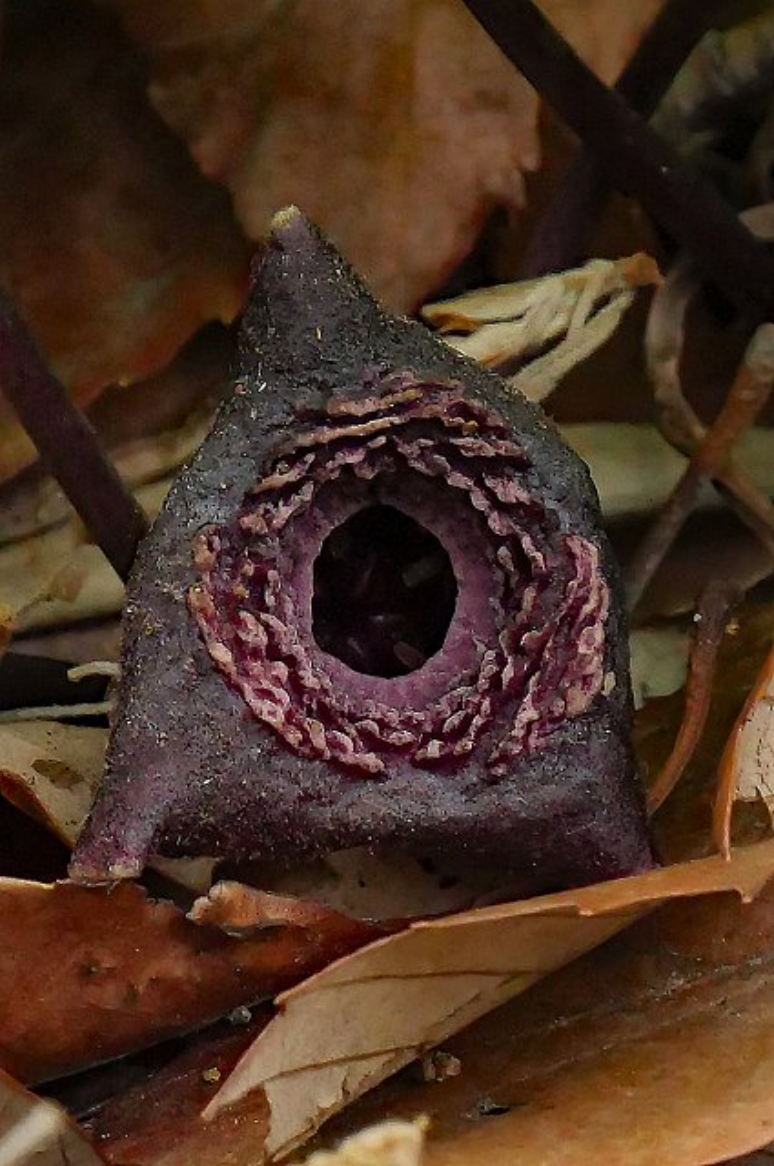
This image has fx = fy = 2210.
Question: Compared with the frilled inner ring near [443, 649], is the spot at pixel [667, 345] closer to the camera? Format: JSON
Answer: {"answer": false}

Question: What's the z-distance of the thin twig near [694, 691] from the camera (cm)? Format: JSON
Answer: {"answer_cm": 10.9}

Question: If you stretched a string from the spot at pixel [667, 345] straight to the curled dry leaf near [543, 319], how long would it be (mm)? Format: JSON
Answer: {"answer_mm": 16}

